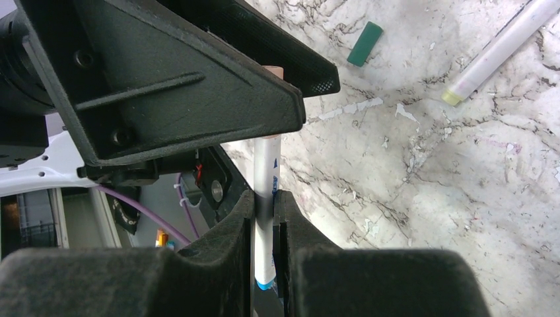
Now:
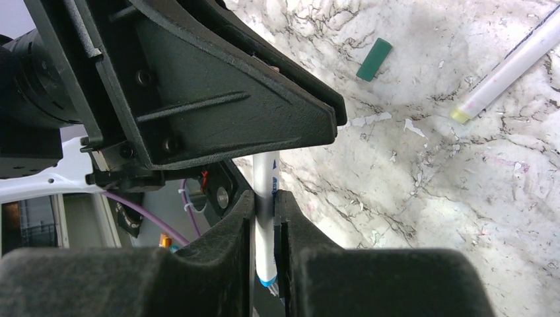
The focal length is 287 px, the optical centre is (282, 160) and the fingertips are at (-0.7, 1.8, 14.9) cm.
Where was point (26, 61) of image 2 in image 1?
[7, 41]
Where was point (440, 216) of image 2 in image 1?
[433, 202]
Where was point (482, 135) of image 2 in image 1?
[474, 117]
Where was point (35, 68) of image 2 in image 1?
[16, 48]
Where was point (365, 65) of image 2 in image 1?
[356, 50]
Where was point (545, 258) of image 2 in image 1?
[537, 241]
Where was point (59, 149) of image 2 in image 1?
[44, 137]
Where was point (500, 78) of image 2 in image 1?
[491, 57]
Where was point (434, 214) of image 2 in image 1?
[427, 200]
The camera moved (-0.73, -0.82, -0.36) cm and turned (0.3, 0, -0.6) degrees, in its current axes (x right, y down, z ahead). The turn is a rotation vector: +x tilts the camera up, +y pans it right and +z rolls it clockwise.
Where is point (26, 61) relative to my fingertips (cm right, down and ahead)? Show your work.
Match in image 1: (7, 41)
Lens distortion: small
Corrected for the turn = (7, 41) rotated by (-0.3, 0, 0.6) degrees = (9, 40)
Shift in y = 40 − 61 = -21 px
Pixels from centre = 40 − 160 = -120 px
Depth = (focal length × move down − pixels from centre × move ahead) ÷ shift = (287 × (-0.82) − (-120) × (-0.36)) ÷ (-21) = (-235.34 − 43.2) ÷ (-21) = -278.54 ÷ (-21) = 13.3 cm
Right of the camera = (x − centre x) × depth ÷ focal length = (26 − 282) × 13.3 ÷ 287 = -11.9 cm
Down from the camera = (y − centre y) × depth ÷ focal length = (61 − 160) × 13.3 ÷ 287 = -4.6 cm
From the fingertips = (right, down, depth) − fingertips = (-11.9, -4.6, 13.3) − (-0.7, 1.8, 14.9) = (-11.2, -6.4, -1.6) cm
Would the fingertips close on that exact spot? no
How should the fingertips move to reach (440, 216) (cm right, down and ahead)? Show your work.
Match in image 1: (433, 202)
Lens distortion: small
Corrected for the turn = (433, 202) rotated by (-0.3, 0, 0.6) degrees = (433, 205)
Shift in y = 205 − 216 = -11 px
Pixels from centre = 205 − 160 = 45 px
Depth = (focal length × move down − pixels from centre × move ahead) ÷ shift = (287 × (-0.82) − 45 × (-0.36)) ÷ (-11) = (-235.34 − (-16.2)) ÷ (-11) = -219.14 ÷ (-11) = 19.9 cm
Right of the camera = (x − centre x) × depth ÷ focal length = (440 − 282) × 19.9 ÷ 287 = 11.0 cm
Down from the camera = (y − centre y) × depth ÷ focal length = (216 − 160) × 19.9 ÷ 287 = 3.9 cm
From the fingertips = (right, down, depth) − fingertips = (11.0, 3.9, 19.9) − (-0.7, 1.8, 14.9) = (11.7, 2.1, 5.0) cm
Would the fingertips close on that exact spot? no
